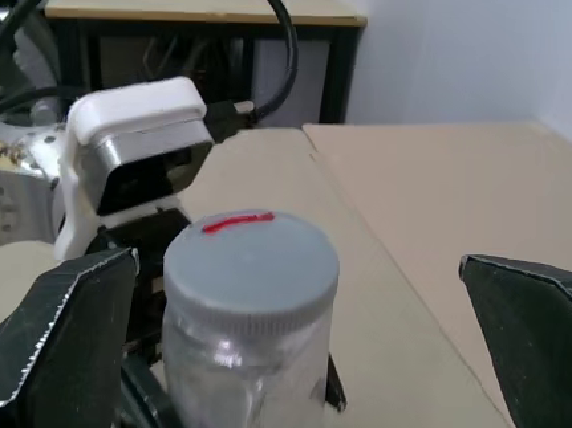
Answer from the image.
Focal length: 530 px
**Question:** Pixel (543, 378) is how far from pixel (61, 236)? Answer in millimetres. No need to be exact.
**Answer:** 183 mm

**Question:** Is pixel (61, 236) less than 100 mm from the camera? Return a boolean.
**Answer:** False

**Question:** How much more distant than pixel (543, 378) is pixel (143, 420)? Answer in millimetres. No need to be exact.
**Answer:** 75 mm

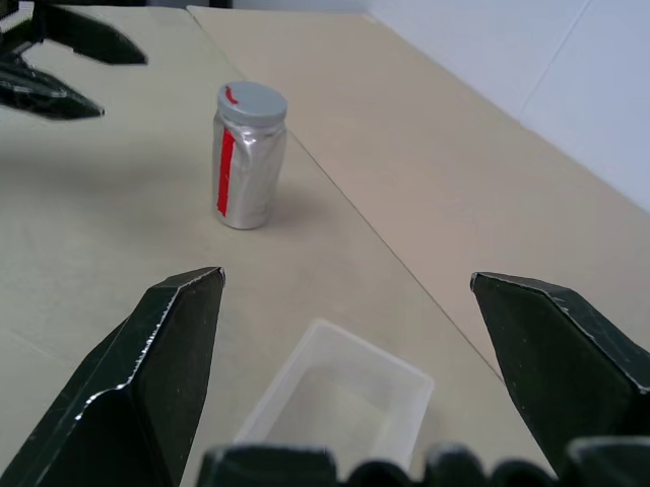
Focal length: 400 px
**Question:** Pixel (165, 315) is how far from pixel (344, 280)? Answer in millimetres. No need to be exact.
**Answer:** 252 mm

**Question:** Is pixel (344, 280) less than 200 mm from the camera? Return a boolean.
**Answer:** False

